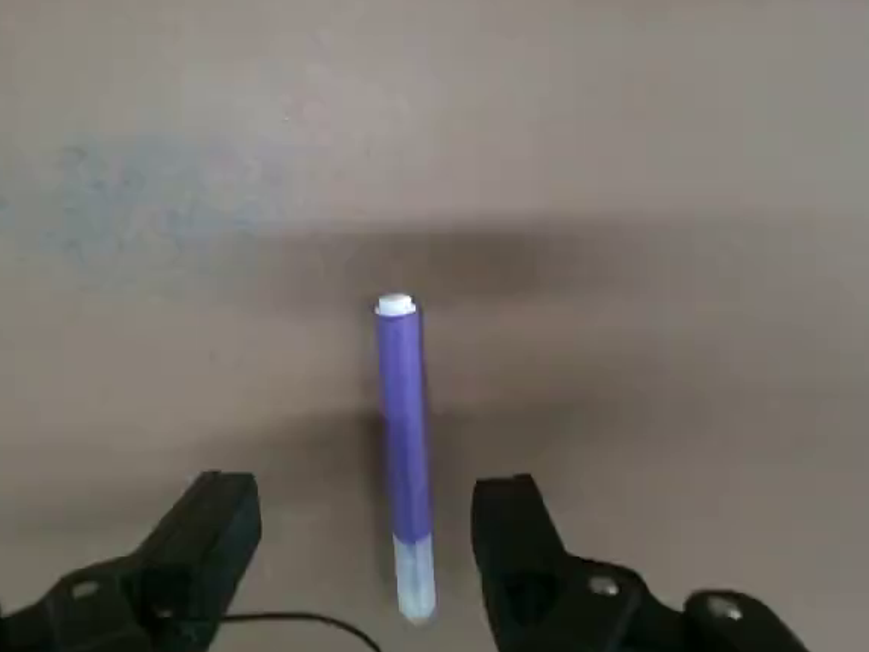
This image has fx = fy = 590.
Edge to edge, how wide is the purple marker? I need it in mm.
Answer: 16 millimeters
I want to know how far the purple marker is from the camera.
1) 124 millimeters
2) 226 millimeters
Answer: 2
